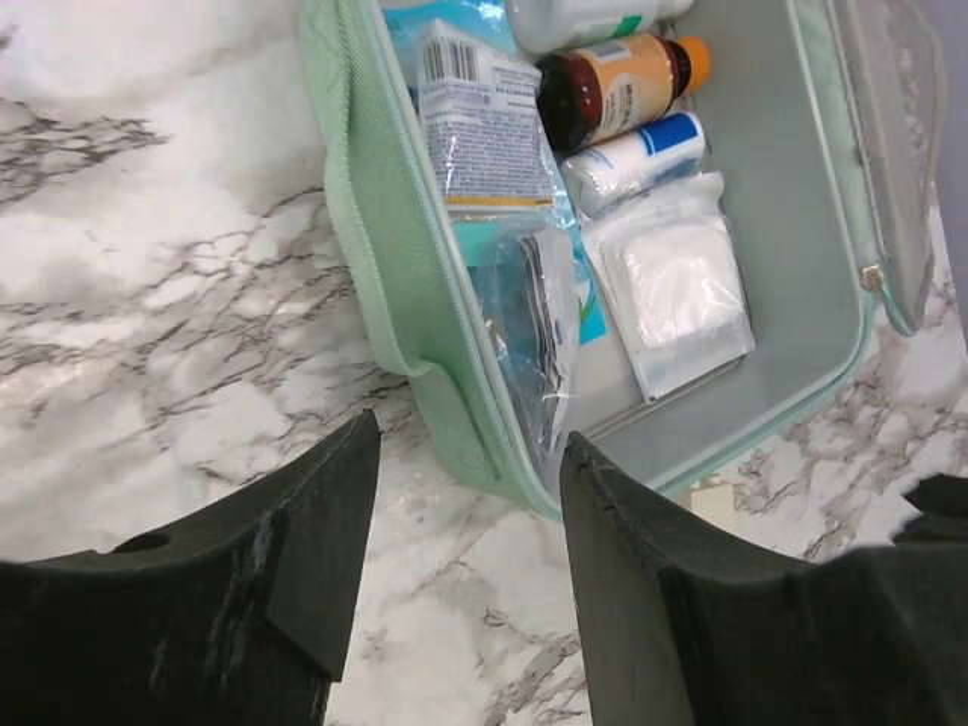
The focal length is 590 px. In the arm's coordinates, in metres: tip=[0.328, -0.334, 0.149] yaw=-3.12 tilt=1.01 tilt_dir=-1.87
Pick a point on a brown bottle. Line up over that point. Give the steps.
Brown bottle: pixel (602, 89)
Spot straight below the gripper: (341, 428)
Gap right in the image ~ 0.103 m
Gap up in the image ~ 0.154 m
Image right, in the arm's axes = (cos(yaw), sin(yaw)) = (cos(-3.12), sin(-3.12)) = (-1.000, -0.022)
Image up, in the arm's axes = (-sin(yaw), cos(yaw)) = (0.022, -1.000)
Move = gap right * image right + gap up * image up = 0.103 * (-1.000, -0.022) + 0.154 * (0.022, -1.000) = (-0.100, -0.156) m
New position = tip + move = (0.328, -0.334) + (-0.100, -0.156) = (0.228, -0.490) m
Length of the move = sqrt((-0.100)**2 + (-0.156)**2) = 0.185 m
Lined up already (within 0.02 m)? 0.185 >= 0.02, so no
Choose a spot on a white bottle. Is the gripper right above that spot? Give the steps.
White bottle: pixel (546, 26)
Spot straight below the gripper: (341, 428)
Gap right in the image ~ 0.084 m
Gap up in the image ~ 0.189 m
Image right, in the arm's axes = (cos(yaw), sin(yaw)) = (cos(-3.12), sin(-3.12)) = (-1.000, -0.022)
Image up, in the arm's axes = (-sin(yaw), cos(yaw)) = (0.022, -1.000)
Move = gap right * image right + gap up * image up = 0.084 * (-1.000, -0.022) + 0.189 * (0.022, -1.000) = (-0.080, -0.191) m
New position = tip + move = (0.328, -0.334) + (-0.080, -0.191) = (0.248, -0.525) m
Length of the move = sqrt((-0.080)**2 + (-0.191)**2) = 0.207 m
Lined up (within 0.02 m)? 0.207 >= 0.02, so no
